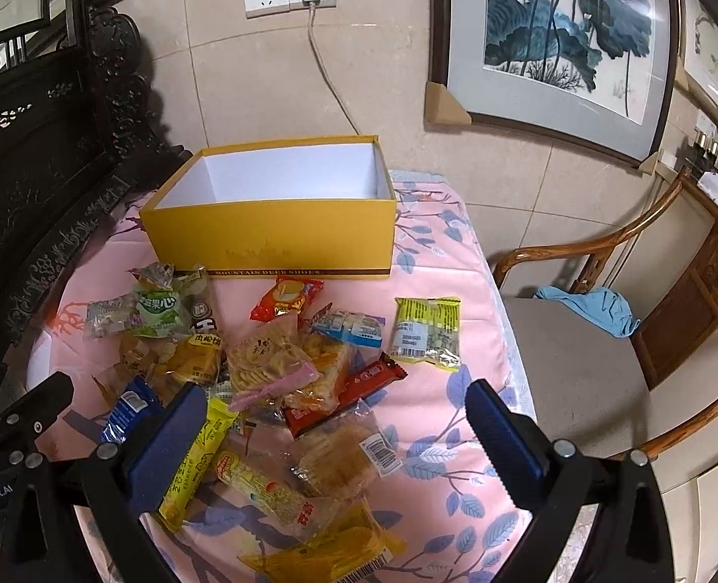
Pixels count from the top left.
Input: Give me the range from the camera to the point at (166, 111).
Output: roughly 51.7 centimeters
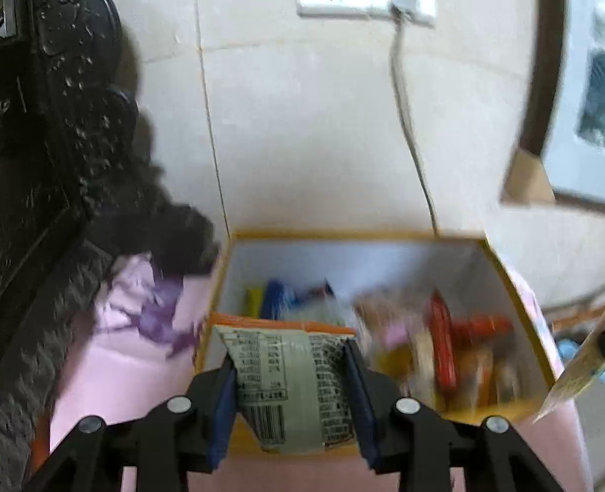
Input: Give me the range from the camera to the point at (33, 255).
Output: roughly 28.5 centimeters
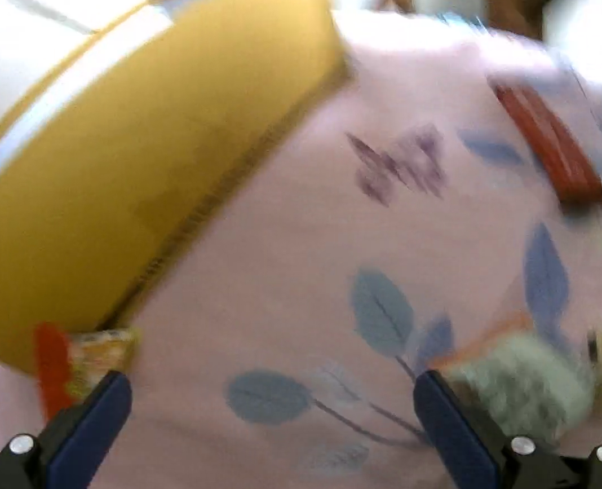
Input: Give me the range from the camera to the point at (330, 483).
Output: roughly 10.7 centimeters
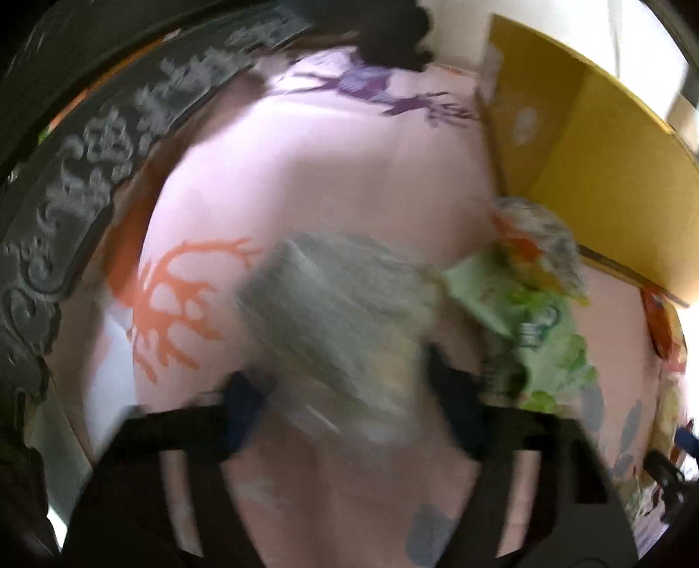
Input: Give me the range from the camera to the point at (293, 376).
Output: roughly 11.8 centimeters
